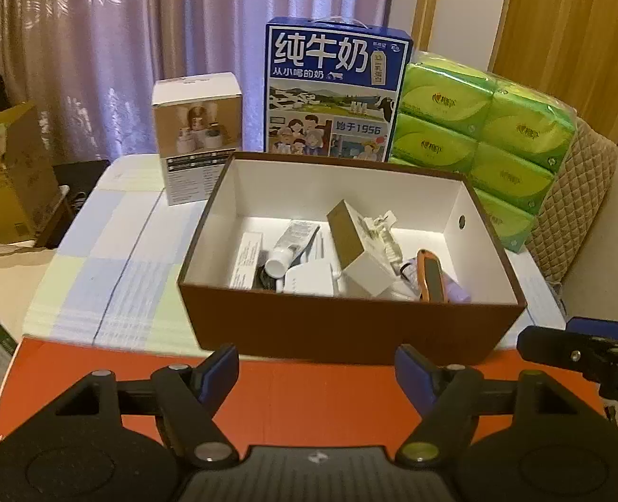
If you stretched a string from the checked cloth at (113,257) straight to the blue milk carton case at (336,92), how long would it be in cm?

Approximately 43.4 centimeters

If you stretched a string from the orange knife at (429,274) straight to the flat red lid at (316,405), how long would it be in cm?

Approximately 21.6 centimeters

If you stretched a string from the green tissue pack at (487,136) straight to the tube at (290,247), how long would it be in cm?

Approximately 33.0 centimeters

If you stretched a string from the white carton at (359,247) straight to the small white product box at (198,139), how long would it be in cm?

Approximately 29.9 centimeters

